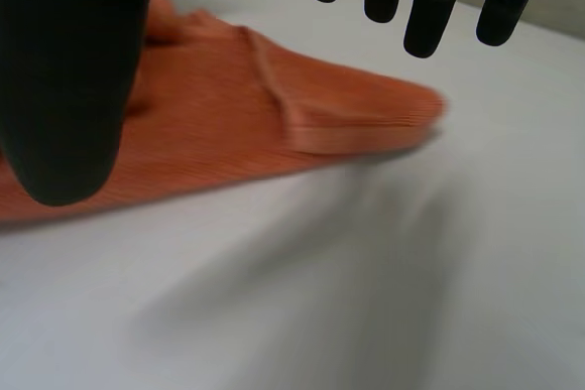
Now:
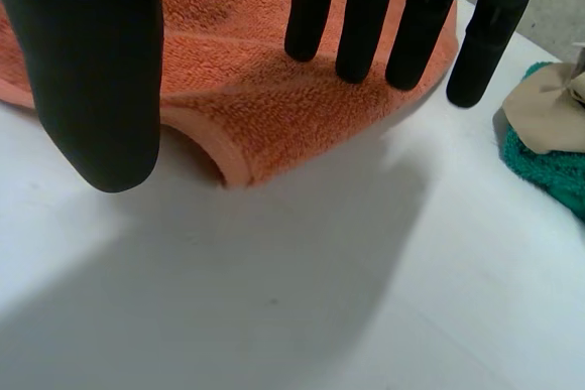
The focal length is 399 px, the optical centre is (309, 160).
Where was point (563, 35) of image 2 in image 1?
out of view
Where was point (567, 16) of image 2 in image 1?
out of view
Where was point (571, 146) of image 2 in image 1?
out of view
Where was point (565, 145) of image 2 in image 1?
out of view
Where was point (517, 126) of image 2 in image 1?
out of view
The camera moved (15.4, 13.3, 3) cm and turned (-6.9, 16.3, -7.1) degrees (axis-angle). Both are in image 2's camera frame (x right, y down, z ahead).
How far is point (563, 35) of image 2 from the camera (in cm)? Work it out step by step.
Same point in image 1: out of view, so can't triangulate
Estimated depth ≈ 55.2 cm
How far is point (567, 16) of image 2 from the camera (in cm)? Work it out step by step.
Same point in image 1: out of view, so can't triangulate
Estimated depth ≈ 53.8 cm
